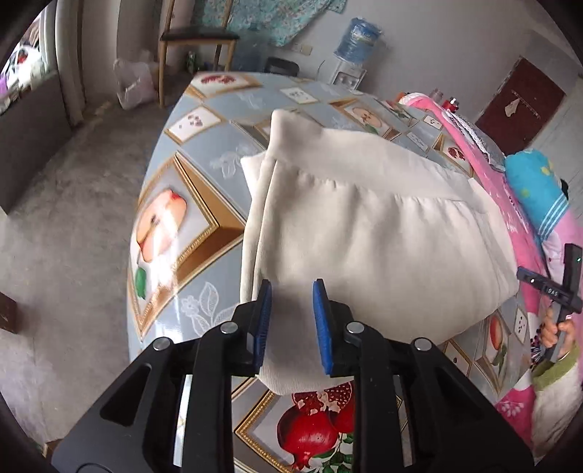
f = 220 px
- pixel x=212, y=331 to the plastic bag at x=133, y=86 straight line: 135.3 cm
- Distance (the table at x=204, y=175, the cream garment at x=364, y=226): 15.0 cm
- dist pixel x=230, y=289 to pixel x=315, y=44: 199.5 cm
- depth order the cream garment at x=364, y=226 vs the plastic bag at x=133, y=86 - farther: the plastic bag
